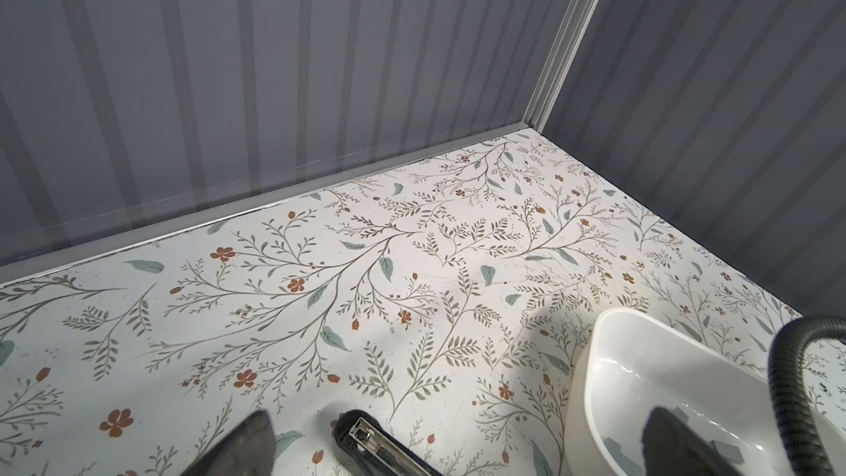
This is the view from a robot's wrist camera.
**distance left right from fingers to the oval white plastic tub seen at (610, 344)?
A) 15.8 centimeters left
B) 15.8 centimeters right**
B

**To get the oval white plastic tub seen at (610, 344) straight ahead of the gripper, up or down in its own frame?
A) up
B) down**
B

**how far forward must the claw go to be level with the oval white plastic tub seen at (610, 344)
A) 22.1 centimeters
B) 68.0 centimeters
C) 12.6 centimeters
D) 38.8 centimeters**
A

